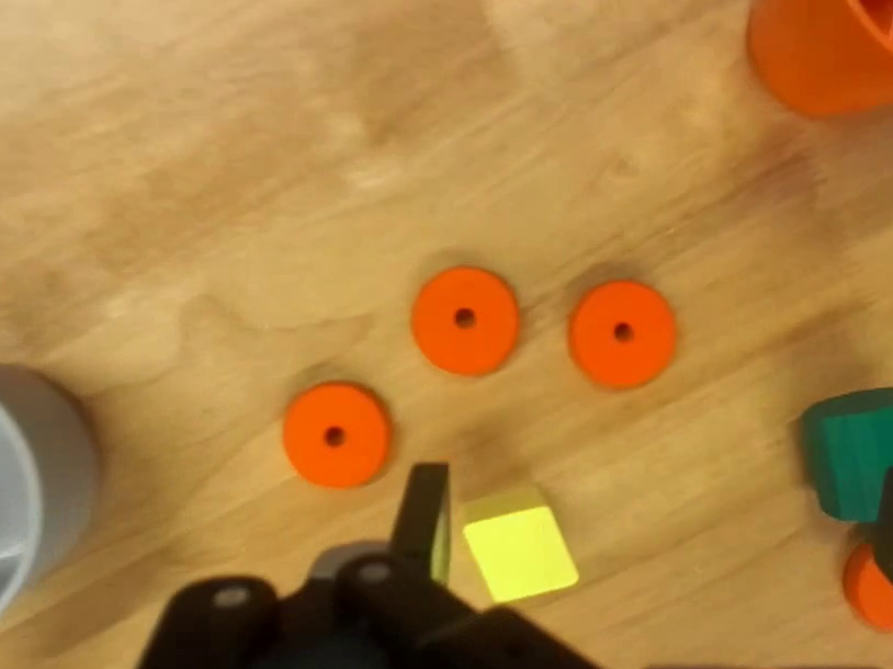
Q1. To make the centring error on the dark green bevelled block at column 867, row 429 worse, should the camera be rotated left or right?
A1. Left.

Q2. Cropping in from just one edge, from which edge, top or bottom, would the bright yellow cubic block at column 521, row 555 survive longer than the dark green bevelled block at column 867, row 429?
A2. Top.

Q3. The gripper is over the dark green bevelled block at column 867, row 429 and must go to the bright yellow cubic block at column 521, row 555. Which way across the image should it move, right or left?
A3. Left.

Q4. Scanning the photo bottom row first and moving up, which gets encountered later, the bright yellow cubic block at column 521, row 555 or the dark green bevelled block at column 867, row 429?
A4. The dark green bevelled block.

